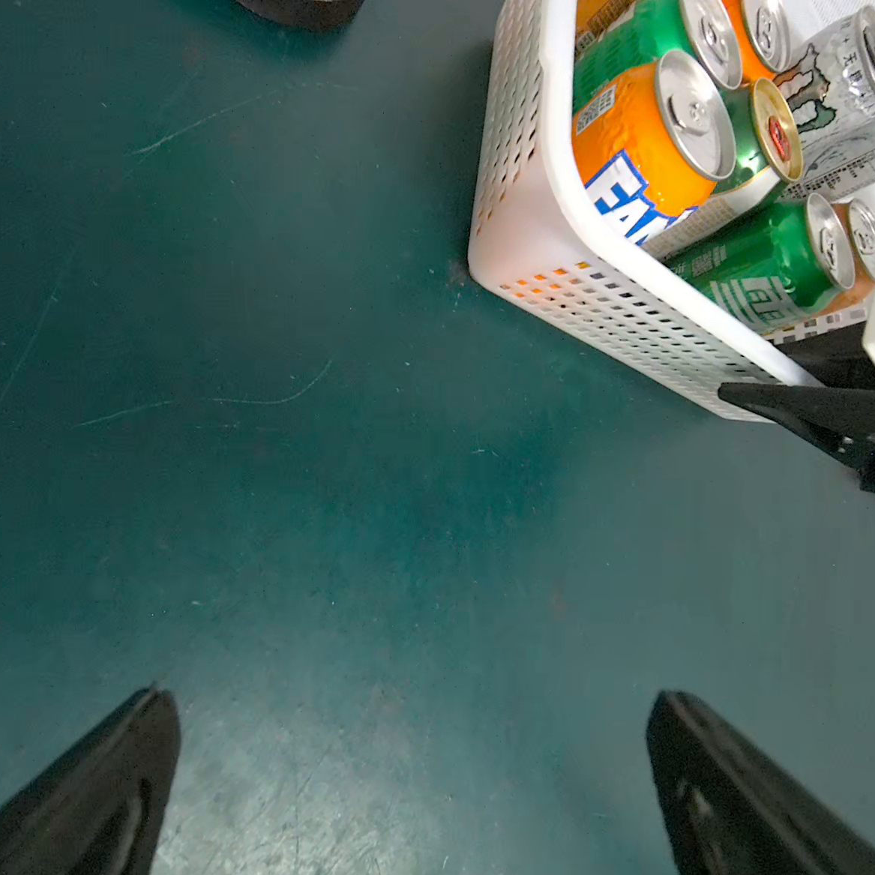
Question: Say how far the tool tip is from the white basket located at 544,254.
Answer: 19.3cm

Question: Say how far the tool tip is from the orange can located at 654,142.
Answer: 22.6cm

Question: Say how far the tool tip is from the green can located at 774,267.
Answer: 29.1cm

